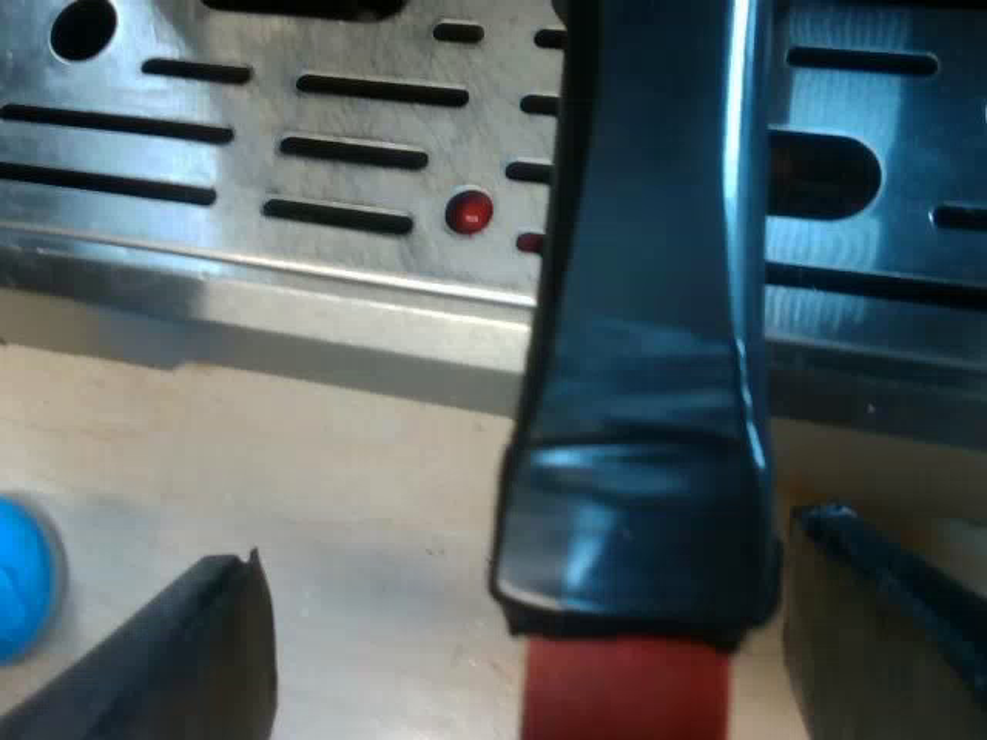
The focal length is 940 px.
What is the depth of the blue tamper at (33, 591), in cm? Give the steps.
Real size ≈ 3.9 cm
Edge pixels: (33, 509), (33, 648)
Size in pixels = 648 - 509 = 139 px
Distance = focal length * real size / size in pixels = 940 * 3.9 / 139 = 26.4 cm
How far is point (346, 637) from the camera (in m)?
0.25
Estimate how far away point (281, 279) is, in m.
0.21
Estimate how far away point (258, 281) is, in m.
0.21
